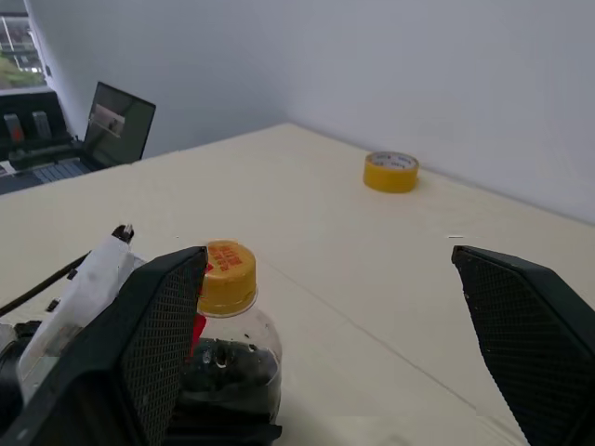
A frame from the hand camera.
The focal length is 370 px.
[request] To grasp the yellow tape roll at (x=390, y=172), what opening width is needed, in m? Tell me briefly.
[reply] Something like 0.084m.
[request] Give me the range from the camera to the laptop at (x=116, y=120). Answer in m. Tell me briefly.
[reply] 0.948m, roughly.
